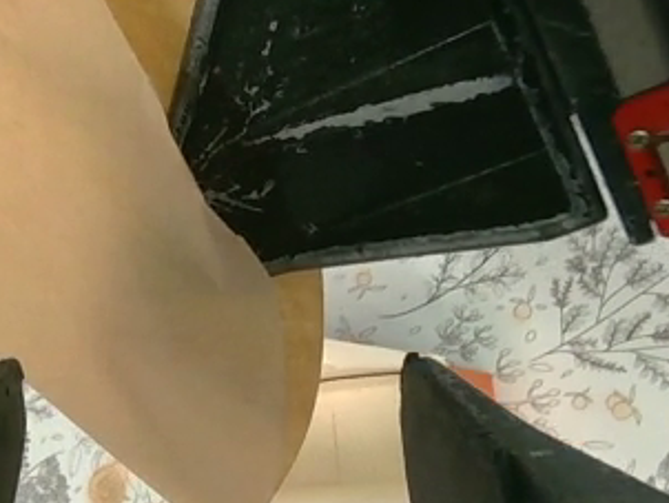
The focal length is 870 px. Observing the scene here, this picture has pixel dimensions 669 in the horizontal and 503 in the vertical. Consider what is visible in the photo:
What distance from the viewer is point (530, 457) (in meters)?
0.102

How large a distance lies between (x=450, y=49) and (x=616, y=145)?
26mm

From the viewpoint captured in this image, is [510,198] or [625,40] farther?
[510,198]

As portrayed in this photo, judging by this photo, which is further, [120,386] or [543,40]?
[120,386]

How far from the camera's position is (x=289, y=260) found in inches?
5.70

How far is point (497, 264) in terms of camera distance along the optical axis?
1.605 feet

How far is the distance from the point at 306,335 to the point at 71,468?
0.447 metres

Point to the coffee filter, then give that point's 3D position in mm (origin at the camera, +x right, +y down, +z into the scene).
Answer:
(54,173), at (-46, -13, 140)

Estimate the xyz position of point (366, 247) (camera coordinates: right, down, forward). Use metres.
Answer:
(0.005, -0.001, 0.136)

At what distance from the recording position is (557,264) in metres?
0.479

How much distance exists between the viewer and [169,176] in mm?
138

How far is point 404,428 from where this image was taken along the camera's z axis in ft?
0.482

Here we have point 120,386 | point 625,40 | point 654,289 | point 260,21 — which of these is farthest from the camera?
point 654,289

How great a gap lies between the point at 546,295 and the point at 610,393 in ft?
0.193

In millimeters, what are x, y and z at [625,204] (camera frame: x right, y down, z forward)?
(34, -5, 108)

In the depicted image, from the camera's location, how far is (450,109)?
4.73 inches

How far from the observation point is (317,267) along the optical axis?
5.66 inches

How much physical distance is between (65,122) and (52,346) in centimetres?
4.1
